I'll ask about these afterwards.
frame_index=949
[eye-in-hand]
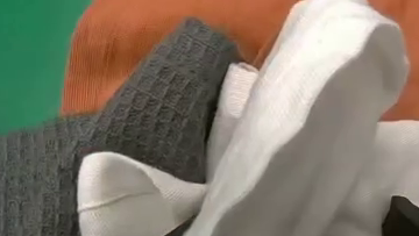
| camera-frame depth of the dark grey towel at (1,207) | 11.6 centimetres |
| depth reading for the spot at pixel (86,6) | 15.4 centimetres |
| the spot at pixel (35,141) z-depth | 12.4 centimetres |
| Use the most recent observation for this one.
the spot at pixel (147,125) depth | 10.6 centimetres |
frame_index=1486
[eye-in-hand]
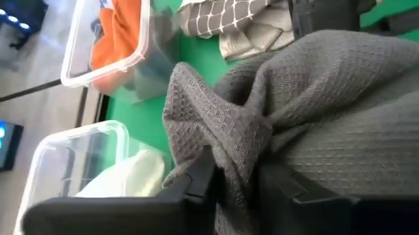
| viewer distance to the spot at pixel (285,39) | 40.9 centimetres |
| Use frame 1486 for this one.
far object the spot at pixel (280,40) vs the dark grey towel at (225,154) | the spot at pixel (280,40) |
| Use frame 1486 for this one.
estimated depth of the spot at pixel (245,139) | 7.9 centimetres |
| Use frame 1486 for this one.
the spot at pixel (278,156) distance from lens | 8.7 centimetres |
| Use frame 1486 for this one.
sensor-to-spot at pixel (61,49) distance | 223.7 centimetres |
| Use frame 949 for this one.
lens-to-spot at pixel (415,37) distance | 15.7 centimetres |
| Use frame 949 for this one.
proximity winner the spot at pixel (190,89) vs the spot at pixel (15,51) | the spot at pixel (190,89) |
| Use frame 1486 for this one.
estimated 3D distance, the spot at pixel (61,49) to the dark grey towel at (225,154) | 278.8 centimetres |
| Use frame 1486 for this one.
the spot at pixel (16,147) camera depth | 203.3 centimetres |
